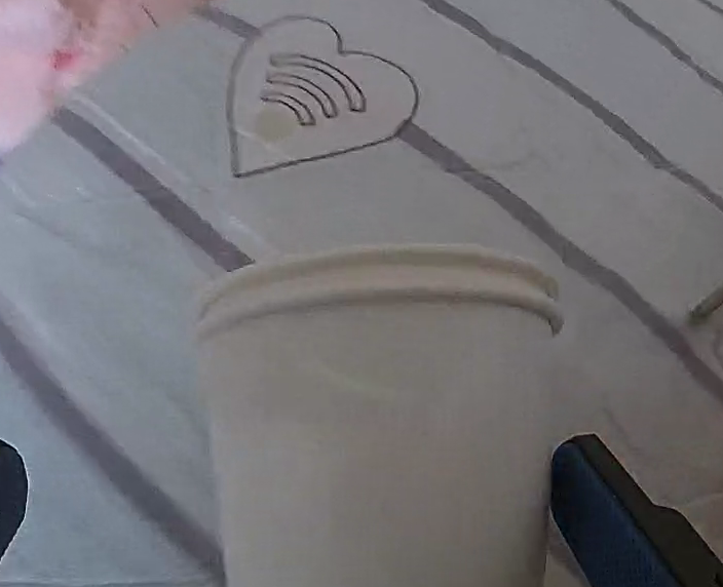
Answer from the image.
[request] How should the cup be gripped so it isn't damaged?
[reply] Squeeze it gently by its sides, since a thin-walled cup could crush or dent under too much force.
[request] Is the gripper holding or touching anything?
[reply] The right fingertip appears to be against the side of the off-white cup, while the left one is apart from it.
[request] How far does the camera sit from the spot at pixel [274, 460]? Measure in inches.
[reply] 3.8
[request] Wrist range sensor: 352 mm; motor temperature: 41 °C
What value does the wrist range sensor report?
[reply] The wrist range sensor reports 352 mm.
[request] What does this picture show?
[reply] A plain off-white cup with a rolled rim sits between the dark tips of a gripper, over a pale surface with dark stripes and a heart outline with curved bars inside it.
